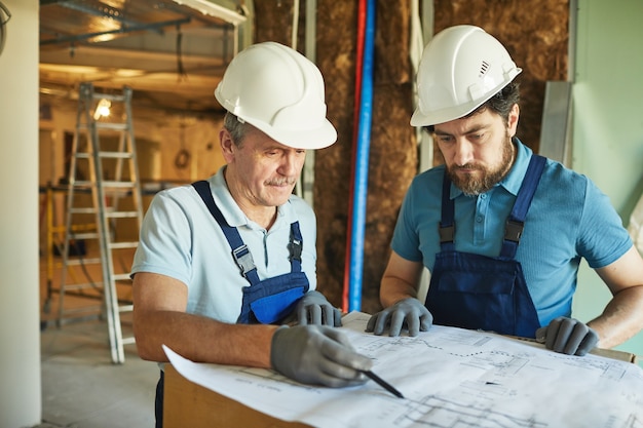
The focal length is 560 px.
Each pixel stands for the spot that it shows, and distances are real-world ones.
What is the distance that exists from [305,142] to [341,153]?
1943 millimetres

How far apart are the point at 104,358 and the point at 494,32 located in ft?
12.5

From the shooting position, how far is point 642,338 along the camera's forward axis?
8.33 feet

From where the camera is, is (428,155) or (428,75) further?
(428,155)

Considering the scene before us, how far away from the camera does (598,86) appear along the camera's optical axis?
269cm

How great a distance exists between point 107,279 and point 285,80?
11.6 ft

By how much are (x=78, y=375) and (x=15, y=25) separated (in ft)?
8.29

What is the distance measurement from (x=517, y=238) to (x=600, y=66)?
1394 millimetres

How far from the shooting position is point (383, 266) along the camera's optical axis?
135 inches

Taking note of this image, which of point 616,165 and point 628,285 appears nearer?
point 628,285

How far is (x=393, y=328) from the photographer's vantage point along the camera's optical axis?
4.91 feet

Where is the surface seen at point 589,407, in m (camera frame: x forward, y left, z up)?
(1.06, -0.50, -0.36)

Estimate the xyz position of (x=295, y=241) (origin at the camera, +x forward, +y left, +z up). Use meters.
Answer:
(1.75, 0.08, -0.09)

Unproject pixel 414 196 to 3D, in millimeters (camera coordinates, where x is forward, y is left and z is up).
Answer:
(2102, -347, 65)

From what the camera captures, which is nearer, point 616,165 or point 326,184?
point 616,165

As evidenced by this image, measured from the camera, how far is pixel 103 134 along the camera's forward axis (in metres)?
11.3

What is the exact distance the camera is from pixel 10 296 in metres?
3.06

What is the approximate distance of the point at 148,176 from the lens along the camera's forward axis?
43.3 ft

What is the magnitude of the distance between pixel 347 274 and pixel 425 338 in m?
1.96

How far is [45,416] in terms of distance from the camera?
345 centimetres

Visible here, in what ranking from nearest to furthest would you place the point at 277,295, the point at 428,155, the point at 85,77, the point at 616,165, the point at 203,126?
the point at 277,295 < the point at 616,165 < the point at 428,155 < the point at 85,77 < the point at 203,126

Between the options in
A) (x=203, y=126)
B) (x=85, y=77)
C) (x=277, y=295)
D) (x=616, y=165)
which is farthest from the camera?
(x=203, y=126)

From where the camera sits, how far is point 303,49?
360 centimetres
